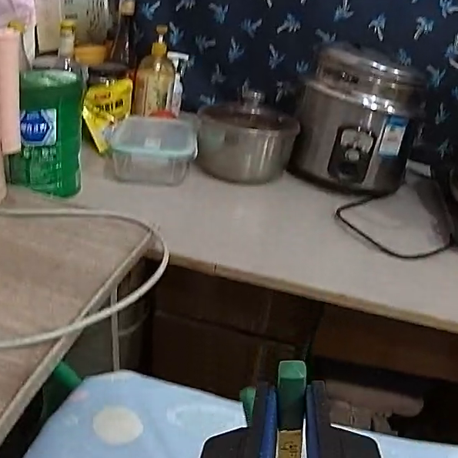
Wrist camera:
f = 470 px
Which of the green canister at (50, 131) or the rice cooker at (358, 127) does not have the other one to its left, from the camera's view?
the green canister
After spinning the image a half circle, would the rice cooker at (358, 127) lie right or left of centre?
left
